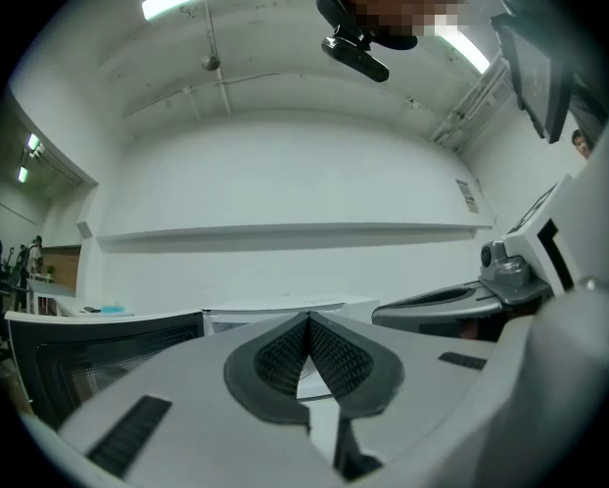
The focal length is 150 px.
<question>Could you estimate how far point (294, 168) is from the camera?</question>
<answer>around 45.0in</answer>
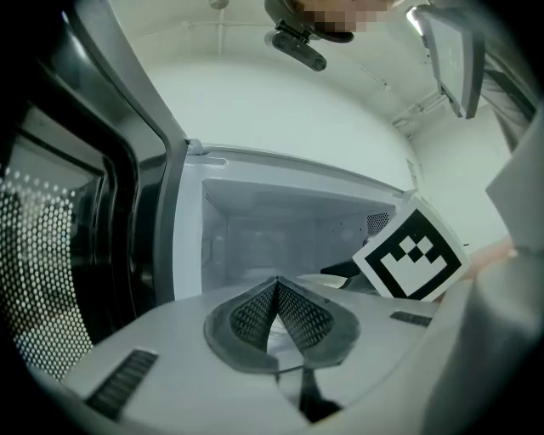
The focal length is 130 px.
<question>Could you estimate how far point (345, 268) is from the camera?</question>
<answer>around 7.1in</answer>
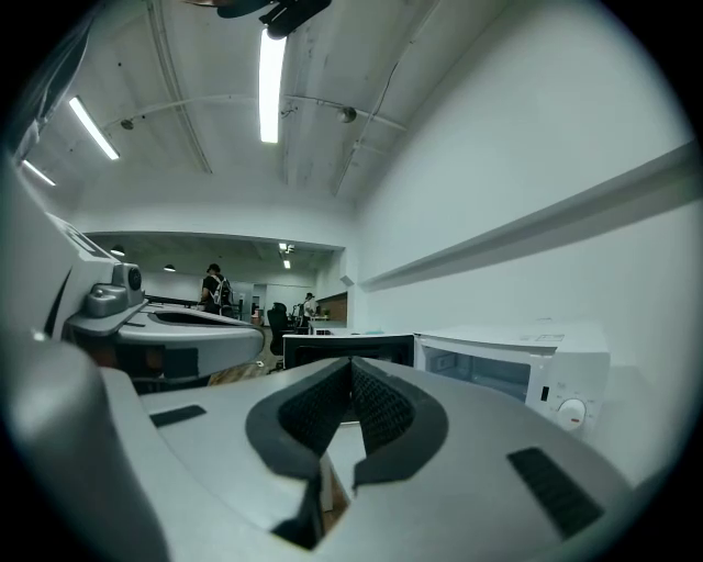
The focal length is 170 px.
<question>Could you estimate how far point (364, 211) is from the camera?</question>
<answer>around 96.9in</answer>
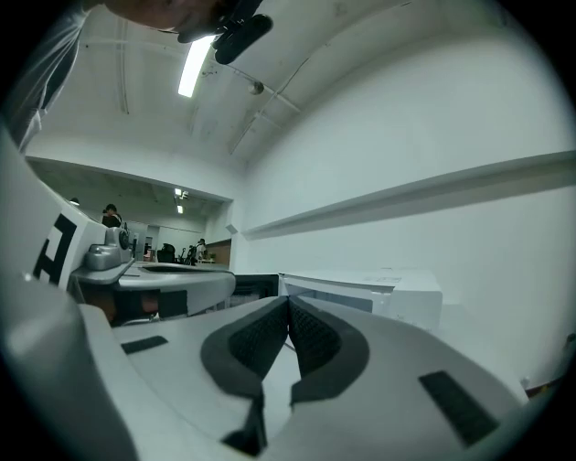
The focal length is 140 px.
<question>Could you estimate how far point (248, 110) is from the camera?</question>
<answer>around 68.1in</answer>
